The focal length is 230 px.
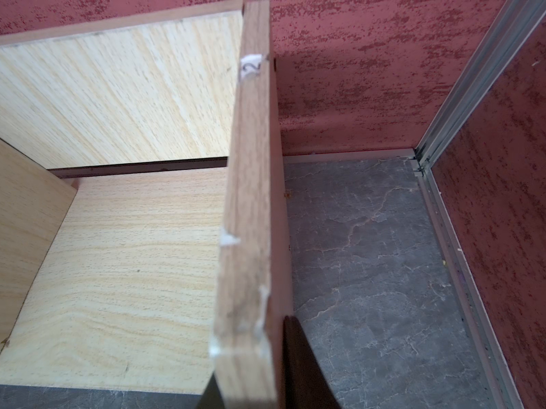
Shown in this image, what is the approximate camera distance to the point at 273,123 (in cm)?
7.6

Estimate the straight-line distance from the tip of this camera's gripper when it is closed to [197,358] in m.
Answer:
0.074

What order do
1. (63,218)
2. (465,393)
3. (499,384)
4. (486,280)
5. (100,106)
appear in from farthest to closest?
(486,280) → (499,384) → (465,393) → (63,218) → (100,106)

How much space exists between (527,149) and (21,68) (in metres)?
0.517

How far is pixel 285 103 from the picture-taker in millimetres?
432

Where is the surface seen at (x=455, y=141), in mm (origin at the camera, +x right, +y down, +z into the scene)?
(350, -113, 453)

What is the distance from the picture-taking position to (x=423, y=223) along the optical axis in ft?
1.413

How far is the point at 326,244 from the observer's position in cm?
42.7

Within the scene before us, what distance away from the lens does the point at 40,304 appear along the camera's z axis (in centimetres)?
16.5

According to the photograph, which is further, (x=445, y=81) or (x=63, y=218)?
(x=445, y=81)

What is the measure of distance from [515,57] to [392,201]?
24.8 cm

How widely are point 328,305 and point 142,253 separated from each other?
0.998 feet

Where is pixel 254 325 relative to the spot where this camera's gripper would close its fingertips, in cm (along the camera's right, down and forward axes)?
(0.0, -2.8, -5.3)

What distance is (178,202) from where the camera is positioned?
0.194 m

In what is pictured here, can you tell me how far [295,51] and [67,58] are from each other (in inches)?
12.58

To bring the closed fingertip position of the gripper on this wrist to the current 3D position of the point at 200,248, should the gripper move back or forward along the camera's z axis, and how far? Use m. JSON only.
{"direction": "forward", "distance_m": 0.080}

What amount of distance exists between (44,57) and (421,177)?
56.9 centimetres

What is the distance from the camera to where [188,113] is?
0.139 m

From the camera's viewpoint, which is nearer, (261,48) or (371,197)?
(261,48)

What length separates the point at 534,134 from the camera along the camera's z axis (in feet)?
1.018

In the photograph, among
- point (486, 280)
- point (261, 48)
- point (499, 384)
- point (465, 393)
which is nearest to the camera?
point (261, 48)

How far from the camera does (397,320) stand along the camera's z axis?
364 mm

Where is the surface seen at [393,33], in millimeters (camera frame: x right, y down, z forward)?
(175, -232, 336)

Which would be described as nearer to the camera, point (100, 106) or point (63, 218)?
point (100, 106)

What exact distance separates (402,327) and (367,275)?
0.267 ft

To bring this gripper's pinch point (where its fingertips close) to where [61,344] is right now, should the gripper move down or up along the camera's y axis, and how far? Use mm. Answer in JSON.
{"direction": "down", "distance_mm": 39}

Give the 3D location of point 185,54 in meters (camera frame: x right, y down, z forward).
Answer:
(-0.043, -0.069, 0.110)
